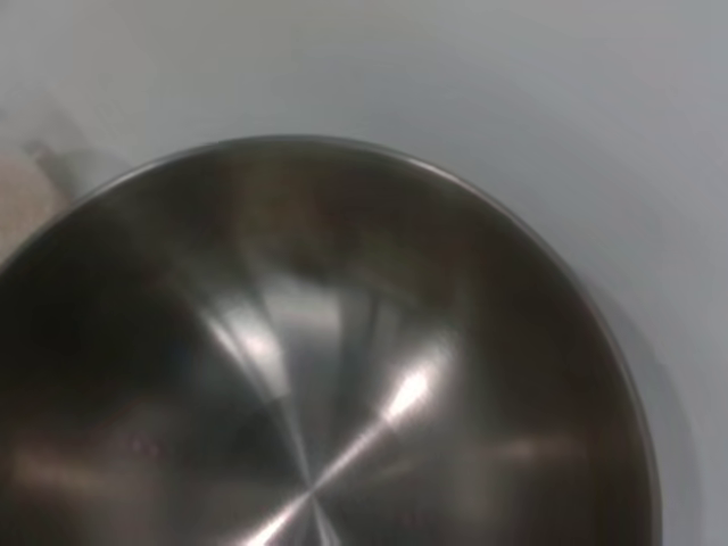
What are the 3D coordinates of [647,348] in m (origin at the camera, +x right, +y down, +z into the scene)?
(0.122, 0.033, 0.307)

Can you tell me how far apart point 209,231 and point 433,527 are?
166 millimetres

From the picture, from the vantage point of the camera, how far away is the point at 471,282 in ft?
1.013

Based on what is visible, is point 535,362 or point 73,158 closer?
point 535,362

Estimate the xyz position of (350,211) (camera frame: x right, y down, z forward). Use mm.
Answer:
(-10, -29, 316)

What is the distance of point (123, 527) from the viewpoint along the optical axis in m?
0.299

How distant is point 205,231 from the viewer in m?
0.322

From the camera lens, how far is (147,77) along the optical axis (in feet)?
1.285

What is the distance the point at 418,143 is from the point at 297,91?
75 mm

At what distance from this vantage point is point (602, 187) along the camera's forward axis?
1.108 ft

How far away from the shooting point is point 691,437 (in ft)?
0.959

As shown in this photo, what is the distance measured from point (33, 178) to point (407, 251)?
8.36 inches

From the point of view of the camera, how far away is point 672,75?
35.6cm

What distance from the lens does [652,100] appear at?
352 millimetres

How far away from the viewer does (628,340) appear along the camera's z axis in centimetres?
30.9

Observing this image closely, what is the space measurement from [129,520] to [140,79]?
0.776 ft

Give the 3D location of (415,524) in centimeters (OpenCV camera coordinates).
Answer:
(1.9, 10.8, 29.7)

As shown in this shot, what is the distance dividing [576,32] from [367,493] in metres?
0.261

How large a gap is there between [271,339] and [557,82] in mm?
199

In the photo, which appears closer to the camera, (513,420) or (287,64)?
(513,420)
